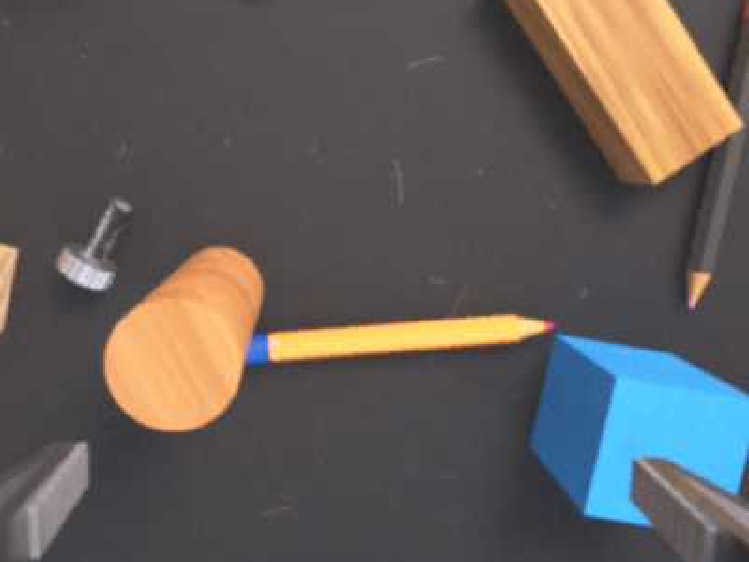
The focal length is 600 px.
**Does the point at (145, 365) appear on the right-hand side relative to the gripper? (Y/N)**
N

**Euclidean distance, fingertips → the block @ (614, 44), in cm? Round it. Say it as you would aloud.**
sixteen centimetres

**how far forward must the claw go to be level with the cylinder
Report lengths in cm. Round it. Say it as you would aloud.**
three centimetres

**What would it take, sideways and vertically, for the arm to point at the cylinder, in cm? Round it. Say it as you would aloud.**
four centimetres left, one centimetre up

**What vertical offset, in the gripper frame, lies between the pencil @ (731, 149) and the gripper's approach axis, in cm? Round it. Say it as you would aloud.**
six centimetres up

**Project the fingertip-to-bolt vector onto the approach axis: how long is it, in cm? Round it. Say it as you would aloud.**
nine centimetres

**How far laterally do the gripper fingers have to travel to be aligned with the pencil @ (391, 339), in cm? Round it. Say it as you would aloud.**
two centimetres right

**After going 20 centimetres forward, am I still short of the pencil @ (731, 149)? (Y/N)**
N

